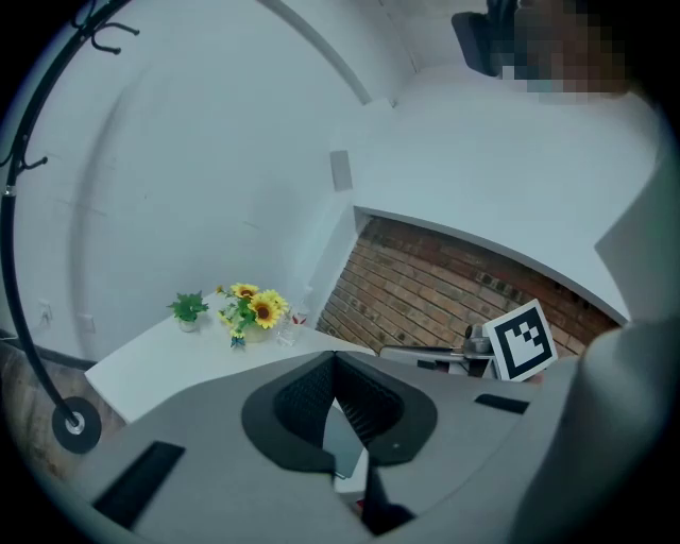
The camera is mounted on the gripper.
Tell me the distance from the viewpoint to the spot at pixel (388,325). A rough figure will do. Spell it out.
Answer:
Seventy-seven centimetres
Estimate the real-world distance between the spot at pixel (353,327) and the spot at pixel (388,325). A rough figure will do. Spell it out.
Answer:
Twenty-one centimetres
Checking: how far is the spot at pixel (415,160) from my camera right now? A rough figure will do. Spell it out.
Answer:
Sixty-nine centimetres
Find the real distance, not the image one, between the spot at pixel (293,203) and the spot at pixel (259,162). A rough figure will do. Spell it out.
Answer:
Twenty-seven centimetres
